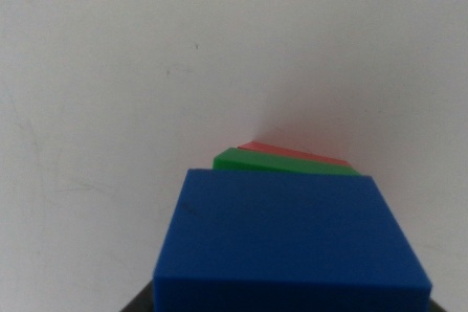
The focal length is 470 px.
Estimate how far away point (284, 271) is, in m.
0.087
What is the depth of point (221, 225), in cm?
9.6
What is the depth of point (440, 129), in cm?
23.0
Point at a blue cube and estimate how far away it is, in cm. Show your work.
Location: (290, 261)
Edge pixels: (154, 273), (424, 273)
Apparent span = 424 - 154 = 270 px
True span ≈ 5.0 cm
Depth = focal length * true span / apparent span = 470 * 5.0 / 270 = 8.7 cm
